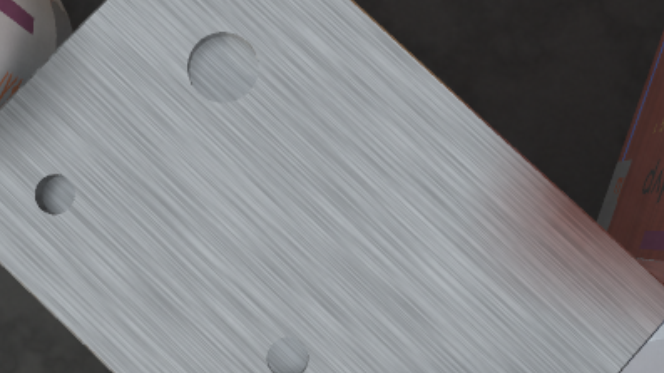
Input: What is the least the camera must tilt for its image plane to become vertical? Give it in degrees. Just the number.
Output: 87
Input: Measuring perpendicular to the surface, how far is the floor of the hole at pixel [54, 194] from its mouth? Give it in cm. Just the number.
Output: 0.7
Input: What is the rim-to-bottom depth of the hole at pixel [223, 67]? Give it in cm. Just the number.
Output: 0.5
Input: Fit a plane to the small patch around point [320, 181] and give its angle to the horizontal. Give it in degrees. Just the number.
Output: 0
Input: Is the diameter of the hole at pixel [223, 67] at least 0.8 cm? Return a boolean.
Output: True
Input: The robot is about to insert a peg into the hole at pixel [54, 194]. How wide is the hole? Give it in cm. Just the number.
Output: 0.8
